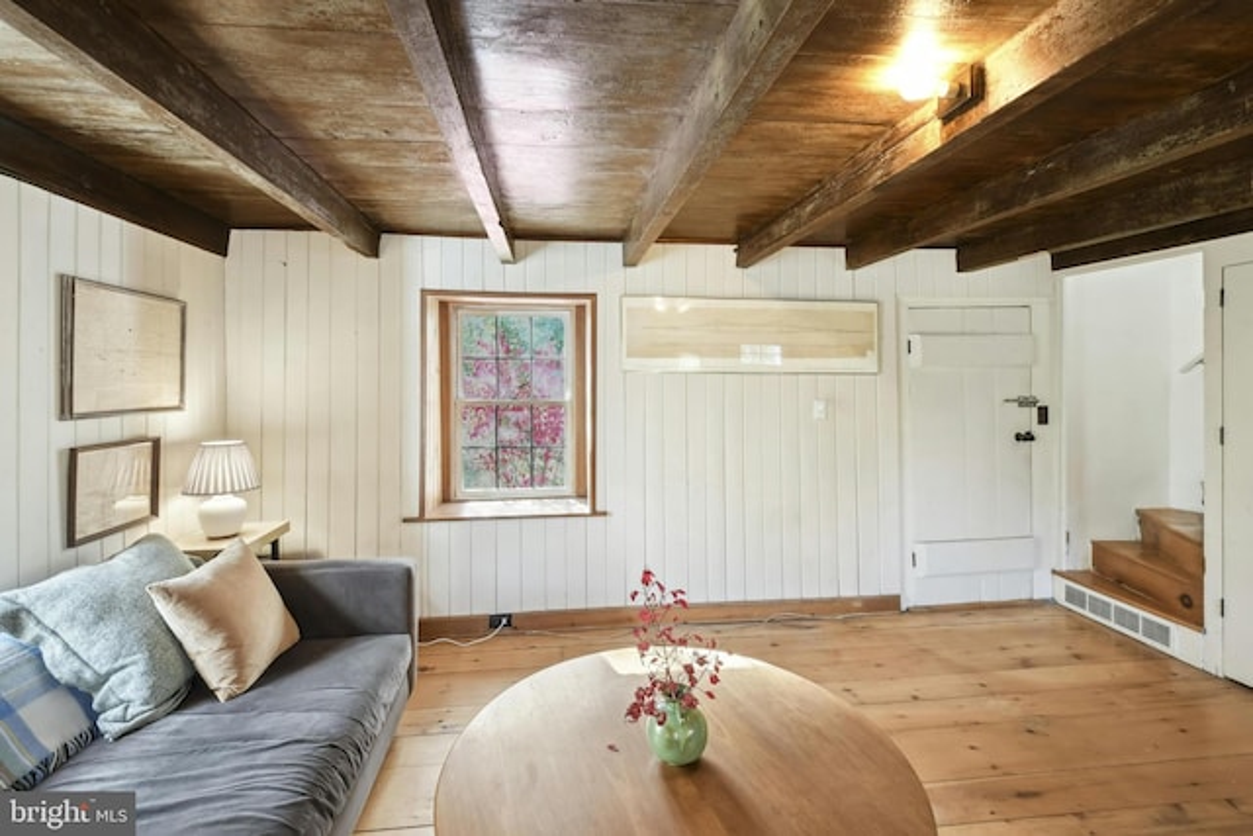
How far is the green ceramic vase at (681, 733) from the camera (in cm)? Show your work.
Edges: (675, 701), (675, 767)
Actual size ≈ 15.0 cm
Apparent size = 767 − 701 = 66 px
Focal length ≈ 590 px
Depth = focal length × actual size / apparent size = 590 × 15.0 / 66 = 134.1 cm
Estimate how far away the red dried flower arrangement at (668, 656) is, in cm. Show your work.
Edges: (647, 568), (642, 719)
Actual size ≈ 35.4 cm
Apparent size = √((647 − 642)² + (719 − 568)²) = 151 px
Depth = focal length × actual size / apparent size = 590 × 35.4 / 151 = 138.3 cm
